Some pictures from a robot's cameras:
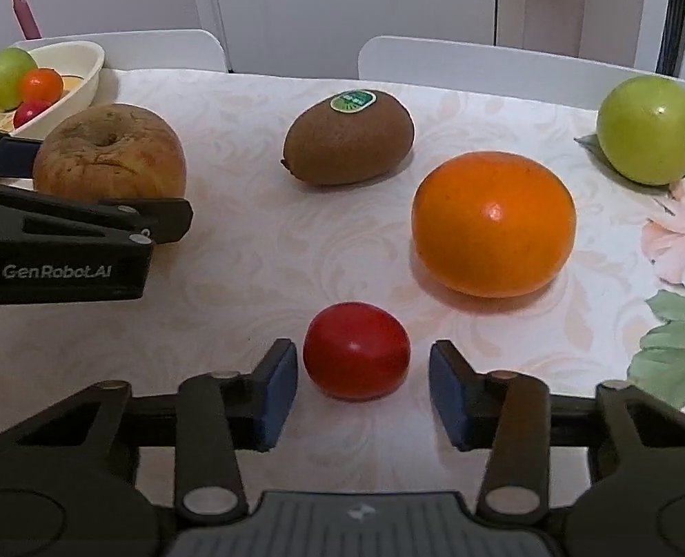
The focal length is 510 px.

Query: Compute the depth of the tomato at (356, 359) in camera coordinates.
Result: About 15.4 cm.
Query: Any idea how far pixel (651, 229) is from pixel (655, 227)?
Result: Approximately 0.3 cm.
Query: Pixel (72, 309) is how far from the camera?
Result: Roughly 20.6 cm from the viewpoint.
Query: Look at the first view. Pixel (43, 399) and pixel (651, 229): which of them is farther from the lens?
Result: My answer is pixel (651, 229).
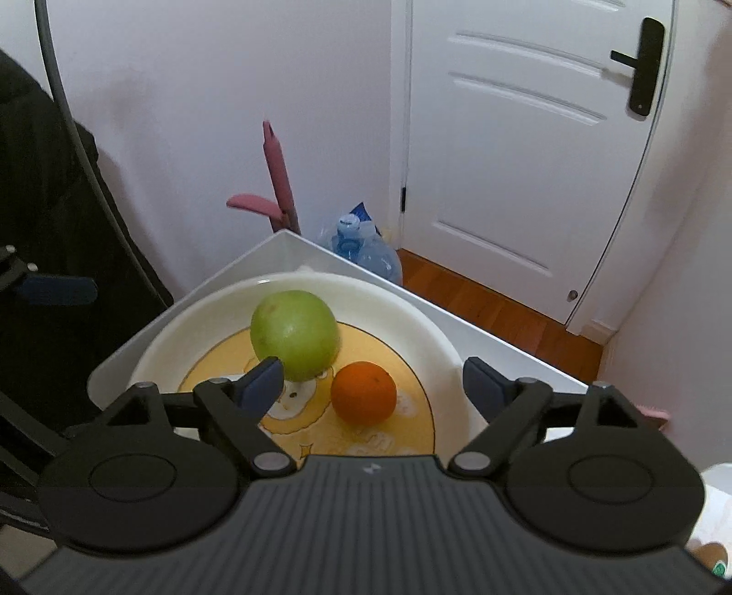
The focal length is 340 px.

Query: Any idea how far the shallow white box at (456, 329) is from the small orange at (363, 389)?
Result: Straight line: 6.8 cm.
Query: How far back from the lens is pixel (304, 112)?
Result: It's 79.0 cm away.
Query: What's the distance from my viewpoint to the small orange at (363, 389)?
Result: Its depth is about 17.0 cm.
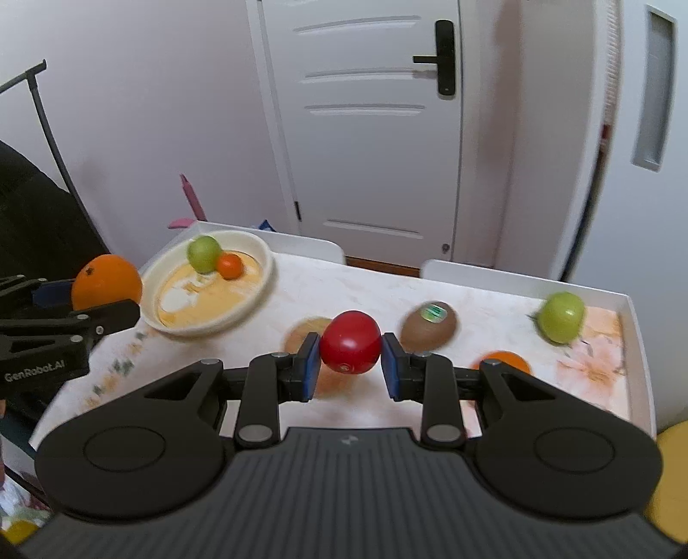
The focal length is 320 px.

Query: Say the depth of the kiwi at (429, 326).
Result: Roughly 29.9 cm.
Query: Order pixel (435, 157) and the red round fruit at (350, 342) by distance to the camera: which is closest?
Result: The red round fruit at (350, 342) sits closer.
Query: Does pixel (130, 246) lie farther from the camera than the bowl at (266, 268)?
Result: Yes.
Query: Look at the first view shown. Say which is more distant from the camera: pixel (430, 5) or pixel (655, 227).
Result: It would be pixel (430, 5).
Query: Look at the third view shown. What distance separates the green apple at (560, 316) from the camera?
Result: Maybe 27.3 cm.
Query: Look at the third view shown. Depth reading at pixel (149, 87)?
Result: I'd estimate 71.9 cm.
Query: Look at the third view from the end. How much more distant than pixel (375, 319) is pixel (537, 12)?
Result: 80.6 cm.
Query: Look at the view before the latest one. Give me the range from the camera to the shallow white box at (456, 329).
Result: Roughly 20.0 cm.
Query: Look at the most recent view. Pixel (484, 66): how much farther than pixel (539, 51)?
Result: 39.6 cm behind.
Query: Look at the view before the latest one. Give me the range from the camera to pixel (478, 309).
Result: I'd say 124.0 cm.
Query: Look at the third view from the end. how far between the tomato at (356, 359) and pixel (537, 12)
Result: It's about 109.9 cm.
